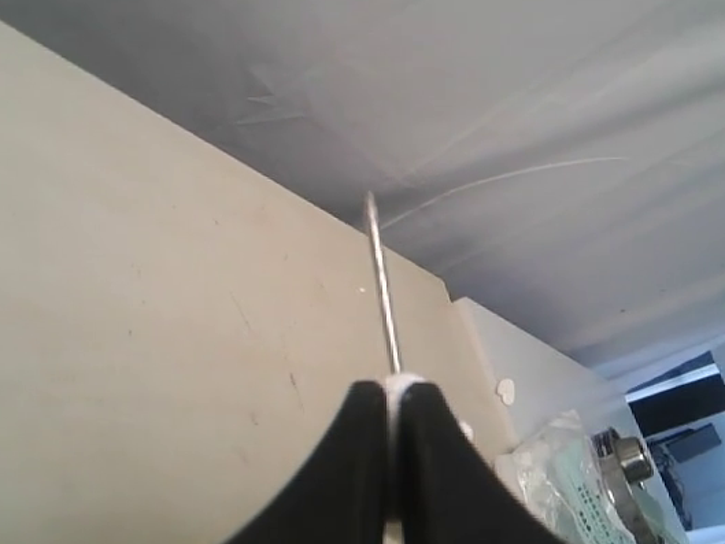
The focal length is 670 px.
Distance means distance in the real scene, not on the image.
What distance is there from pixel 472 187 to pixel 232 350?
54.8 cm

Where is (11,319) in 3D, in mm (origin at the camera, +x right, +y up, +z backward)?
(-145, -20, -289)

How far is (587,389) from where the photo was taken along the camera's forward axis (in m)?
1.601

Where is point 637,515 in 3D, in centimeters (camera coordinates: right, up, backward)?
(45.3, -40.0, -111.8)

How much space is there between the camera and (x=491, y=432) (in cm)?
78.6

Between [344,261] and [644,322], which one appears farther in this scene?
[644,322]

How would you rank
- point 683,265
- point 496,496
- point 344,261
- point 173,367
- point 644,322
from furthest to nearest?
1. point 644,322
2. point 683,265
3. point 344,261
4. point 173,367
5. point 496,496

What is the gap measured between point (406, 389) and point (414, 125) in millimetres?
657

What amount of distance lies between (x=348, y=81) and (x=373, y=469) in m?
0.604

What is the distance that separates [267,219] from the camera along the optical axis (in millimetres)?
540

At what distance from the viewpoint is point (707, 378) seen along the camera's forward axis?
530.1 cm

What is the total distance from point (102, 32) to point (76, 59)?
0.035 metres

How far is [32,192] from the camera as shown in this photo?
33.3 cm

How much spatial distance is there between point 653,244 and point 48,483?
47.00 inches

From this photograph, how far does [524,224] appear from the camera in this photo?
1022mm

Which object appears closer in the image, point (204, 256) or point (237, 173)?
point (204, 256)

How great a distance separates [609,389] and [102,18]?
1.848 meters

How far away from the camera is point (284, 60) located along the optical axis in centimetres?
61.0

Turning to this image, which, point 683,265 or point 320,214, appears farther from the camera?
point 683,265

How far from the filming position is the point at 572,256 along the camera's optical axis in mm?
1191

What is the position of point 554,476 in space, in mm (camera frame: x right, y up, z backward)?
(223, -237, -791)

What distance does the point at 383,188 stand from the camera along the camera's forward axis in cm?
82.9

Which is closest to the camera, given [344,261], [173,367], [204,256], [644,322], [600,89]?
[173,367]
